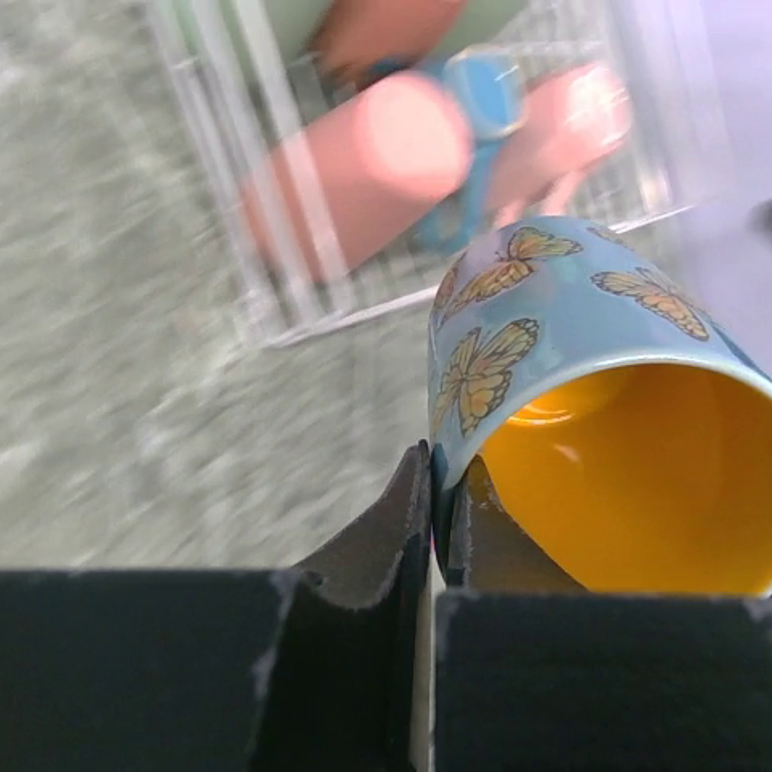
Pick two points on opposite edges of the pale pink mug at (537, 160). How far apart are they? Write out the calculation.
True span ≈ 12.4 cm
Endpoints: (493, 212), (613, 73)
Span in the image = √((613 - 493)² + (212 - 73)²) = 184 px
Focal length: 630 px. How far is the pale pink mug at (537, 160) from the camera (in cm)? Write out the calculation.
Depth = focal length × true span / span in the image = 630 × 12.4 / 184 = 42.5 cm
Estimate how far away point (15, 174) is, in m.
0.343
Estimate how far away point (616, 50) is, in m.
0.686
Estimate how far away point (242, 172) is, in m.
0.418
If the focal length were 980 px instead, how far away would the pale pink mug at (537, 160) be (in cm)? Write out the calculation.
Depth = focal length × true span / span in the image = 980 × 12.4 / 184 = 66.0 cm
